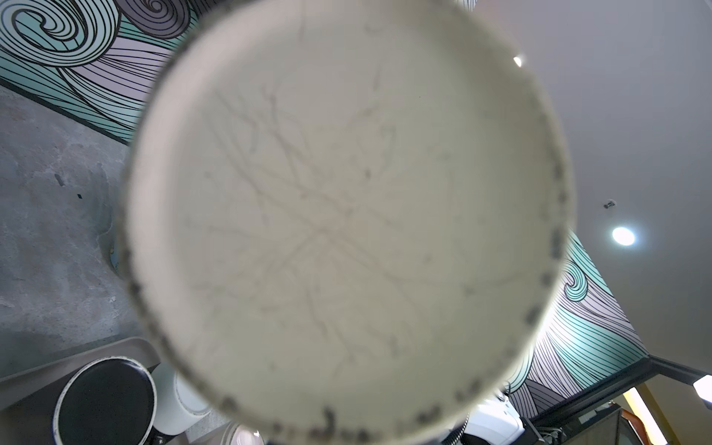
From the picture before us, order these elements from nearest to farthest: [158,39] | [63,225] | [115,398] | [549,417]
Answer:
[115,398], [63,225], [158,39], [549,417]

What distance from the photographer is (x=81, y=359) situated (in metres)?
0.28

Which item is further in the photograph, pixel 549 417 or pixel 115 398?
pixel 549 417

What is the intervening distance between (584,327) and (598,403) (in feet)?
0.58

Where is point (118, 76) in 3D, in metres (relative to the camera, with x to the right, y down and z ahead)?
(-0.413, -0.255, 0.444)

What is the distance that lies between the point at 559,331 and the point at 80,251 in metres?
1.07

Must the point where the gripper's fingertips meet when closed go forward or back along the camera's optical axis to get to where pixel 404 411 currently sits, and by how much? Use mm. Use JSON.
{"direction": "back", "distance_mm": 34}

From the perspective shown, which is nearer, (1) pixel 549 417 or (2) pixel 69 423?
(2) pixel 69 423

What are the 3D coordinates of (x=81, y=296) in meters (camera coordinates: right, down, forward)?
(-0.339, 0.079, 0.313)

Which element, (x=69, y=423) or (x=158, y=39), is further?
(x=158, y=39)

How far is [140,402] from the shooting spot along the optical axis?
0.23m

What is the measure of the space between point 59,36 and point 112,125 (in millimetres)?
169

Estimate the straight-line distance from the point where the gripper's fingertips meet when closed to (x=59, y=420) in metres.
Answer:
0.23

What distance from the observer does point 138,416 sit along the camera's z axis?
0.724 feet

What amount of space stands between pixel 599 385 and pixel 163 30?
1.25m

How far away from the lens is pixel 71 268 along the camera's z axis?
31.7 cm

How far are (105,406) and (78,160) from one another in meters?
0.39

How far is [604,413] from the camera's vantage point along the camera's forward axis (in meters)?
0.55

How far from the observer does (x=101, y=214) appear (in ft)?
1.29

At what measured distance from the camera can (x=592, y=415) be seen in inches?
21.97

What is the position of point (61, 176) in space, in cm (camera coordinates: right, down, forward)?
(-41.8, -7.2, 36.0)

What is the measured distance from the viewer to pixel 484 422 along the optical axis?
0.28 metres

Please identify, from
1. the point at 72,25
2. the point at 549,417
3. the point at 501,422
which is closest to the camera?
the point at 501,422

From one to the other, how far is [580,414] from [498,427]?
63.3cm

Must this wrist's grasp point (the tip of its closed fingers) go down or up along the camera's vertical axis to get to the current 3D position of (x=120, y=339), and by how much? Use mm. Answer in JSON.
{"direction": "down", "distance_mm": 86}

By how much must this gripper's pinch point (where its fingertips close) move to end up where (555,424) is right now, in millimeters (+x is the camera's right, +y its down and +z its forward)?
(545, 434, 569)

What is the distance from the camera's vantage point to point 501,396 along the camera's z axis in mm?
296
